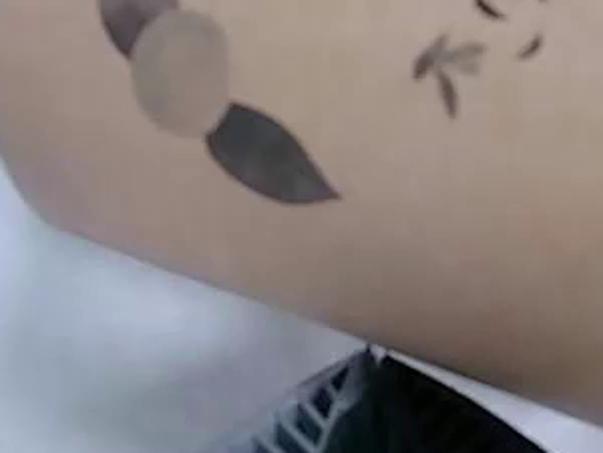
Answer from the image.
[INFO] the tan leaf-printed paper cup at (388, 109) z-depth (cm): 9
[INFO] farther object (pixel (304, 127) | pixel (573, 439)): pixel (573, 439)
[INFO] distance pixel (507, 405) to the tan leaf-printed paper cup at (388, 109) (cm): 6
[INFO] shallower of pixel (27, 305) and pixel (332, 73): pixel (332, 73)
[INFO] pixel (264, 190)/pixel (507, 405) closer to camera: pixel (264, 190)
